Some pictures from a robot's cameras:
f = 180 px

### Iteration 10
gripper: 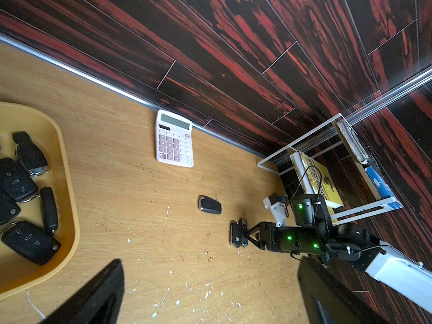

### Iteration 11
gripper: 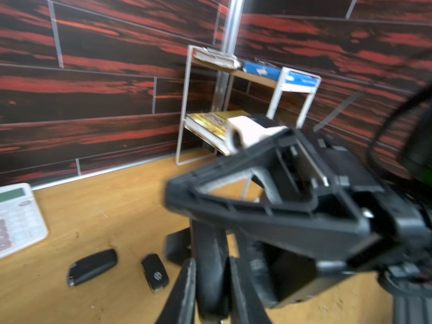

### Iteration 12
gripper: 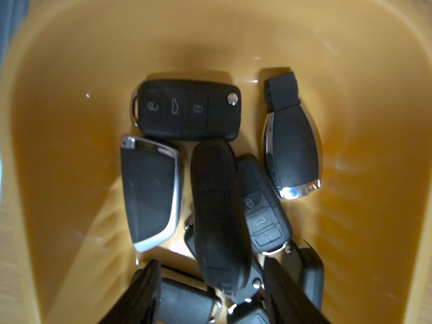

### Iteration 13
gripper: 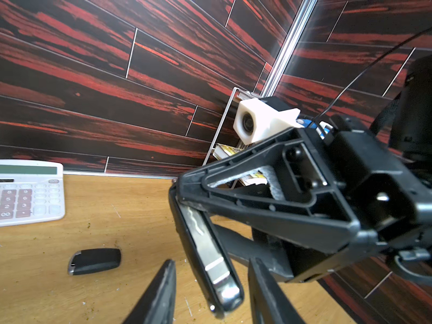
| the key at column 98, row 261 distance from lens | 30.0 cm |
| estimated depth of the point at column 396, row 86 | 49.2 cm |
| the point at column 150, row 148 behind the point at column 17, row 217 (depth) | 30.4 cm |
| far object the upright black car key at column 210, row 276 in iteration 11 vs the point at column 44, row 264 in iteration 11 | The point at column 44, row 264 in iteration 11 |
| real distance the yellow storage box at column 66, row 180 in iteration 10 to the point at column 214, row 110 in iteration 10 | 48.8 cm |
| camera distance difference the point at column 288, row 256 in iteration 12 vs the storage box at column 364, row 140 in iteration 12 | 3.0 cm |
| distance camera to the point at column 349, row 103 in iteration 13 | 56.5 cm |
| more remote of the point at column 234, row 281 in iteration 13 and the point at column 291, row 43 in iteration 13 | The point at column 291, row 43 in iteration 13 |
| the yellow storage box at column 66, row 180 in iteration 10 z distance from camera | 27.3 cm |
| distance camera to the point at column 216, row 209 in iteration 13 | 9.1 cm |
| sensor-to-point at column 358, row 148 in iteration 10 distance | 57.4 cm |
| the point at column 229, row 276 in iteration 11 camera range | 7.7 cm |
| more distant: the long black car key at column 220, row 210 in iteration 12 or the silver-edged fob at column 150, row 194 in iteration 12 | The silver-edged fob |
